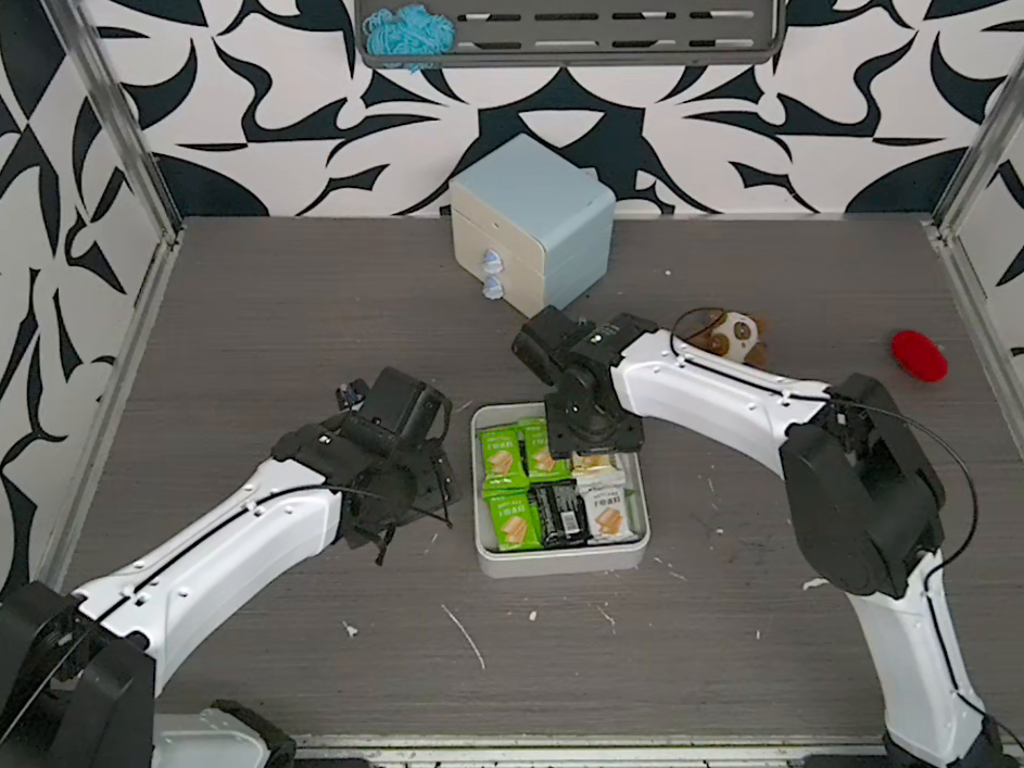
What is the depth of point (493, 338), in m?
1.106
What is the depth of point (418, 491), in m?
0.779
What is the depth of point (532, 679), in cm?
82.2
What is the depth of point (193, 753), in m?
0.550
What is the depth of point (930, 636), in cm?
59.5
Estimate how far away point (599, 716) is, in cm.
80.5
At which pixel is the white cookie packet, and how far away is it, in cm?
(602, 495), 91.5 cm
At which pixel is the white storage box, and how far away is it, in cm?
(493, 561), 85.7 cm
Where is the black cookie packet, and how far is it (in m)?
(559, 508), 0.904 m
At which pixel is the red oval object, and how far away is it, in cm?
(923, 356), 107.2 cm
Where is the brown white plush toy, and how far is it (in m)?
(737, 336), 1.050 m
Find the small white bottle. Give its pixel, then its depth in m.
(494, 262), 1.062 m
